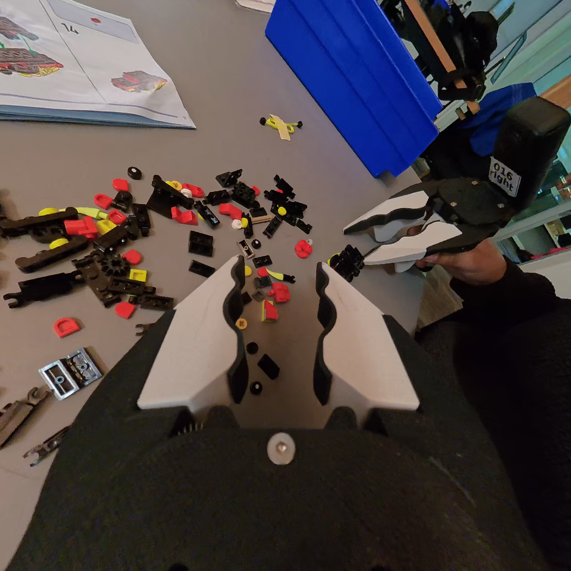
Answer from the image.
<question>Going by depth from the camera, is the spot at pixel 163,298 the nearer one relative to the spot at pixel 492,1? Answer in JSON.</question>
<answer>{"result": true}</answer>
<question>How far does the spot at pixel 163,298 sit from the spot at pixel 517,262 (mm)? Answer in JSON.</question>
<answer>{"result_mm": 5597}</answer>
<question>please estimate depth for the spot at pixel 309,62
In mm, please. Answer in JSON.</question>
<answer>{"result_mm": 341}</answer>
